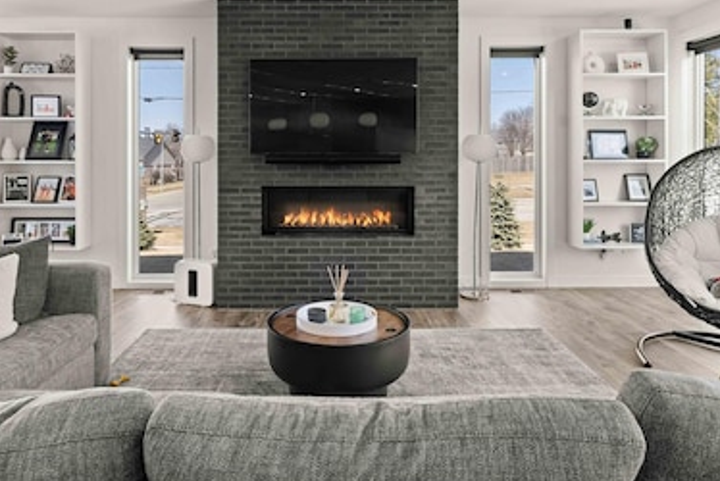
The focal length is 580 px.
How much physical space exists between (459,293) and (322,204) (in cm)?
139

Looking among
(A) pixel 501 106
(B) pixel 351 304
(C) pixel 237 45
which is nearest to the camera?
(B) pixel 351 304

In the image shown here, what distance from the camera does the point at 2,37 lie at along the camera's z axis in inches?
195

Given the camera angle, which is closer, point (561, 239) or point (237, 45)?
point (237, 45)

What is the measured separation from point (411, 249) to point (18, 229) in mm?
3599

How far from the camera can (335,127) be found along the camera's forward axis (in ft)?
15.1

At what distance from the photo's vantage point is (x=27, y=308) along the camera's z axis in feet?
8.55

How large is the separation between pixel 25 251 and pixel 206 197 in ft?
8.58

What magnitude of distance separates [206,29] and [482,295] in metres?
3.40

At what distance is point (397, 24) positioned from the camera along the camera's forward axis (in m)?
4.53

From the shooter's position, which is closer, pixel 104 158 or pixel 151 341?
pixel 151 341

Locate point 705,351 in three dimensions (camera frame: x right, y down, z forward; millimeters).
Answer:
(2138, 666, 3795)

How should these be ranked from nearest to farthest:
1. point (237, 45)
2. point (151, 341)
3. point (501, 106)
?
point (151, 341)
point (237, 45)
point (501, 106)

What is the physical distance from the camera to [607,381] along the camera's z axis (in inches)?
130

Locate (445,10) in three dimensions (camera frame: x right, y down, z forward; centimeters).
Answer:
(69, -185, 451)

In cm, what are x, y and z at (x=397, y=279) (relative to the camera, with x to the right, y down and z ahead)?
(30, 30, 481)

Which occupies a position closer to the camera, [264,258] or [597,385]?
[597,385]

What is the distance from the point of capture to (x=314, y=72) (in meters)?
4.52

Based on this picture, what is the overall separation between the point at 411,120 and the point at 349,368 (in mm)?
2530

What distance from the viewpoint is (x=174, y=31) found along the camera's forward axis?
507 centimetres

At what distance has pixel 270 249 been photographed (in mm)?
4737

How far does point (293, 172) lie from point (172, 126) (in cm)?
146

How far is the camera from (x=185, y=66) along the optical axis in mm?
5076
